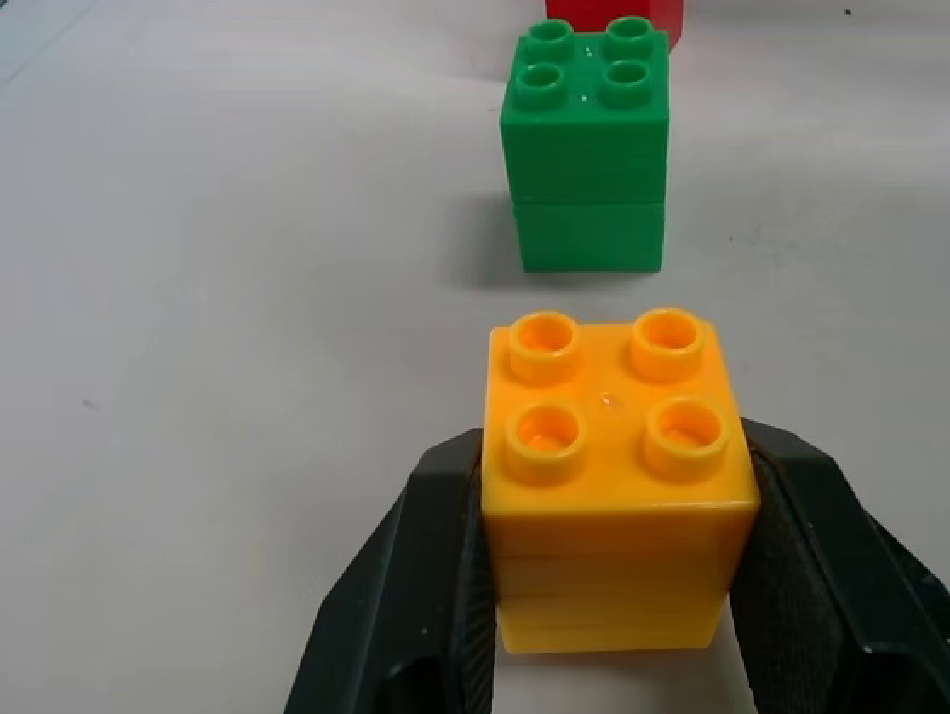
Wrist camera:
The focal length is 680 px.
length estimate for the yellow cube at pixel column 613, row 477 ... 5 centimetres
the green cube at pixel column 589, row 143 breadth ... 3 centimetres
width (the yellow cube at pixel column 613, row 477) ... 3 centimetres
